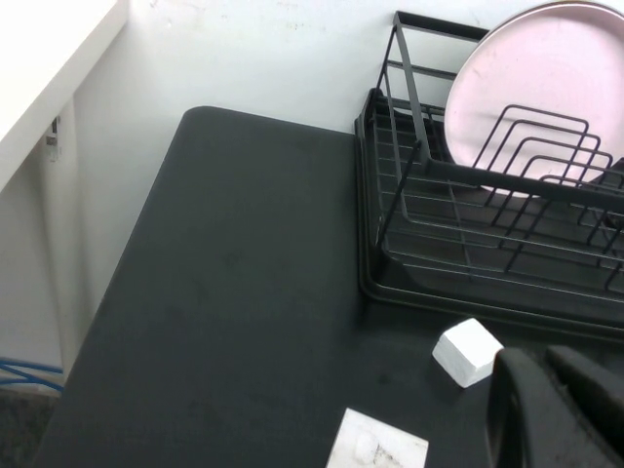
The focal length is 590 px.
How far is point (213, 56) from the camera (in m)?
0.690
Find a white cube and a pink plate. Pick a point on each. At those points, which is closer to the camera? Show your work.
White cube: at (468, 351), depth ≈ 42.1 cm
Pink plate: at (531, 97), depth ≈ 61.3 cm
Depths: 42.1 < 61.3
Closer to the camera: white cube
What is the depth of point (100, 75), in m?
0.706
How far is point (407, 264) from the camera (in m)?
0.478
